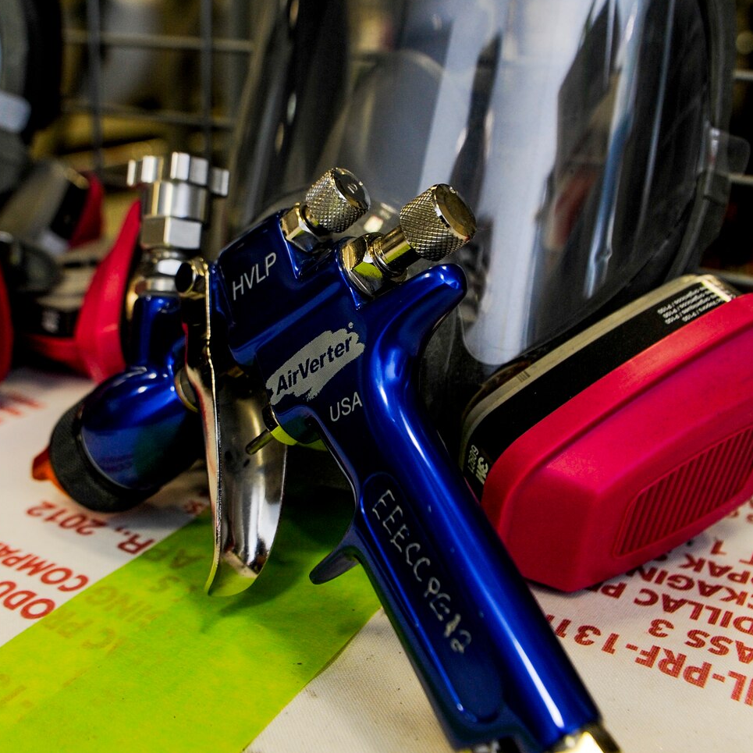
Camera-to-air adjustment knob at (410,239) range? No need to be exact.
The air adjustment knob at (410,239) sits about 0.27 m away.
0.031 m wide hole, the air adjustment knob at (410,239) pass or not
Yes
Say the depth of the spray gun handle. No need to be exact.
Roughly 0.25 m.
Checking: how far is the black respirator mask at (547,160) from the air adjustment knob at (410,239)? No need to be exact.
It's about 0.08 m.
